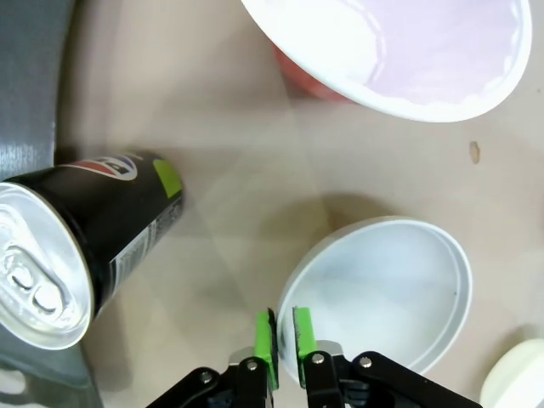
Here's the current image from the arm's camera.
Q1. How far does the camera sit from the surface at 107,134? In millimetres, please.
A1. ~162 mm.

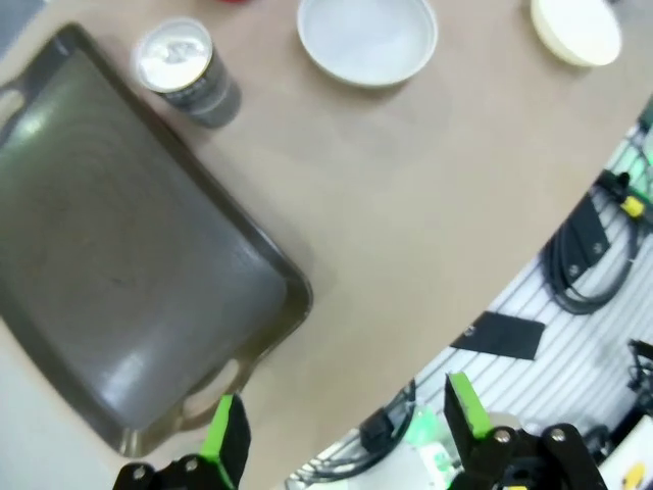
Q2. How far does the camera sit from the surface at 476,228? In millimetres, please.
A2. ~324 mm.

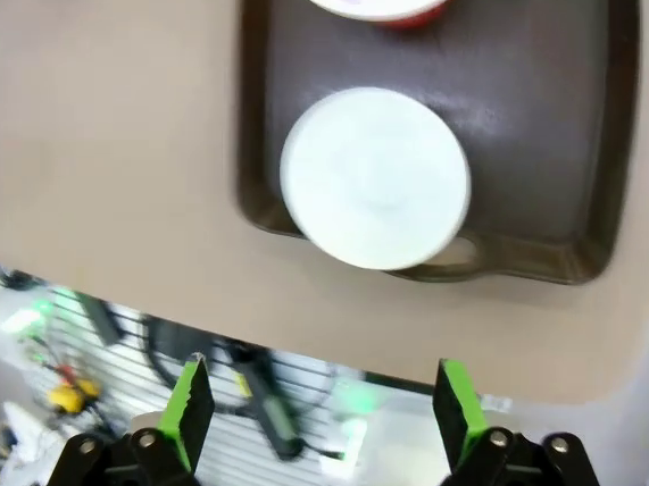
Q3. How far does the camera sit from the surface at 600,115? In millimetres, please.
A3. ~239 mm.

